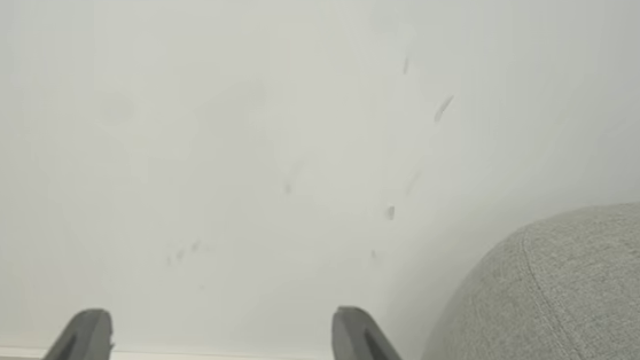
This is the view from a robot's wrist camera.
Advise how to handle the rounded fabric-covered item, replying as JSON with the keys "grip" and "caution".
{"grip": "press gently and take hold of a fold or edge of the fabric if one is within reach", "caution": "avoid snagging or pulling at the seam"}
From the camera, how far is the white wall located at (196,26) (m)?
0.452
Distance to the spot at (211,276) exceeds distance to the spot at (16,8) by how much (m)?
0.084
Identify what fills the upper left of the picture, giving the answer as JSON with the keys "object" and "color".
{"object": "wall", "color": "white"}
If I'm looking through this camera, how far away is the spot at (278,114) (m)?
0.475
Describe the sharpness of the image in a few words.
Slightly soft and low in detail
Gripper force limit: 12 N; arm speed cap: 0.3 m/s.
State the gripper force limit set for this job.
12 N
